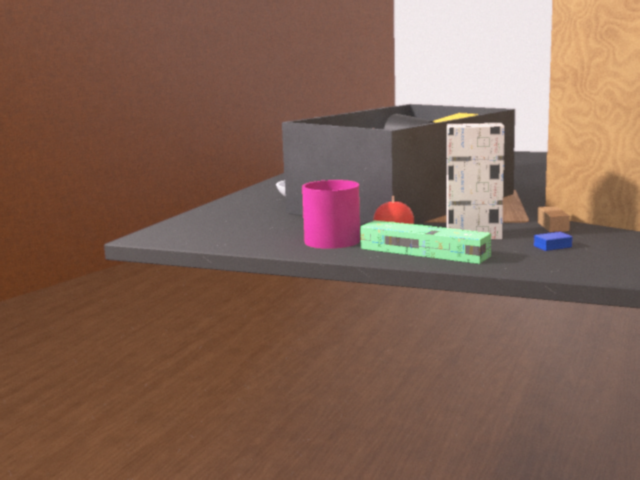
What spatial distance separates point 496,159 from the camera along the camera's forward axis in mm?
1313

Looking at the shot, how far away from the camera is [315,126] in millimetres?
1484

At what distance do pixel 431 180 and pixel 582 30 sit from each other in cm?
34.7

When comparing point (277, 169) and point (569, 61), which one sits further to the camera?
point (277, 169)

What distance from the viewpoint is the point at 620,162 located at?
1.362m

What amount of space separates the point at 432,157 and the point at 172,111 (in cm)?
365.9

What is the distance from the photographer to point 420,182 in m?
1.443

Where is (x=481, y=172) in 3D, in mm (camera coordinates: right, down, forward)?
(255, -107, 1321)

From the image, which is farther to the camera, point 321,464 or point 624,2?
point 321,464

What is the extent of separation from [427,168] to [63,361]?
92.21 inches

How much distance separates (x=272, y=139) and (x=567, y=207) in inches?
170.38

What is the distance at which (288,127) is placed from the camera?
1533 mm

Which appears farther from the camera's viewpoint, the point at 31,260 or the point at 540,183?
the point at 31,260

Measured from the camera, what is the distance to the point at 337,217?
1.315m

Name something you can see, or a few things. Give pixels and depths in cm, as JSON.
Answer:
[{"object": "block", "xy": [553, 241], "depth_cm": 126.7}, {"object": "box", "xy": [553, 219], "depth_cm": 137.1}]

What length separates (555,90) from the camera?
1419 millimetres

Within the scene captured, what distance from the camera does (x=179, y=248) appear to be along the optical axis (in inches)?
53.62

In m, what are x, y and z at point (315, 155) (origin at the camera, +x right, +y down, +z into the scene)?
(-0.008, -0.151, 1.499)
